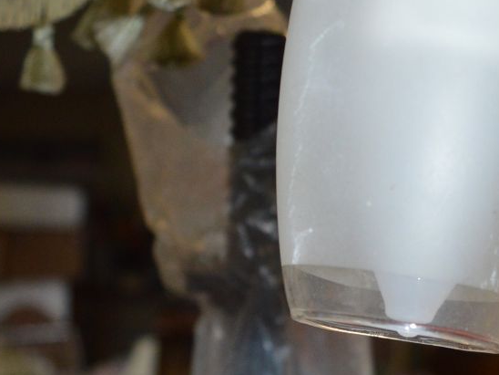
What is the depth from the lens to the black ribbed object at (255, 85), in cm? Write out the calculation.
Edges: (257, 30), (253, 138)
Actual size parallel to the image plane ≈ 6.8 cm
Size in the image = √((257 − 253)² + (138 − 30)²) = 108 px
Focal length ≈ 1410 px
Depth = focal length × actual size ÷ size in the image = 1410 × 6.8 ÷ 108 = 88.8 cm
